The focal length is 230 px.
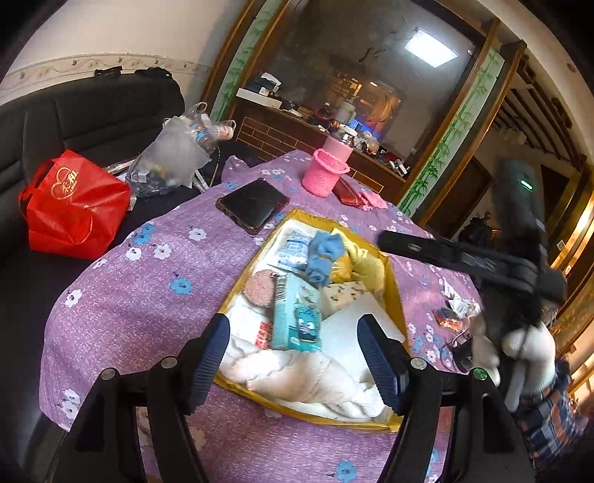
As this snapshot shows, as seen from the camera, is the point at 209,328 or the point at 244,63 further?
the point at 244,63

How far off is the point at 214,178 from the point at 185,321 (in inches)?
39.47

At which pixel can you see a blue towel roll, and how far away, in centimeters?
(321, 255), 27.7 centimeters

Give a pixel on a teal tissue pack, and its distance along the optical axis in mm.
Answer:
(297, 320), 197 mm

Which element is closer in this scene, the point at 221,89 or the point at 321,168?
the point at 321,168

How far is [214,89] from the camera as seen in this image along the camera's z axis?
120.7 centimetres

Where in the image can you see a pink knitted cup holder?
(325,175)

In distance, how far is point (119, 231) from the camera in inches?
22.50

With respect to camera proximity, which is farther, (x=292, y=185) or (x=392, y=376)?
(x=292, y=185)

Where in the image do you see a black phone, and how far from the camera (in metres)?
(253, 206), 0.354 metres

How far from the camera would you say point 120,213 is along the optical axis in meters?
0.558

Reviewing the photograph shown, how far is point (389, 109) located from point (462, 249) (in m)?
1.505

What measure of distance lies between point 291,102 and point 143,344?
1.604 meters

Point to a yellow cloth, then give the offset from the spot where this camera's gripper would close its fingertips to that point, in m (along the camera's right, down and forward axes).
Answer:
[368, 266], offset (0.112, -0.020, 0.200)

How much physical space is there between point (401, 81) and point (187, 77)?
145.3 cm

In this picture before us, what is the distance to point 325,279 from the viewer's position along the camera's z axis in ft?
0.865

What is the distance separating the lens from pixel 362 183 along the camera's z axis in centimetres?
130.8

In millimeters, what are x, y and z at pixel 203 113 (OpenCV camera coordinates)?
(-508, -807, 1037)

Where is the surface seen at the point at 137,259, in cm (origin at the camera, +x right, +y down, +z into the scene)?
(-15.9, 0.3, 19.5)

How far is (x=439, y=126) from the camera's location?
1023 mm

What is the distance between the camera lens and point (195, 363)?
0.237 ft

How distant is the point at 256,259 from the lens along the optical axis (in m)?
0.233

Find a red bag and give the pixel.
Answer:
(74, 208)
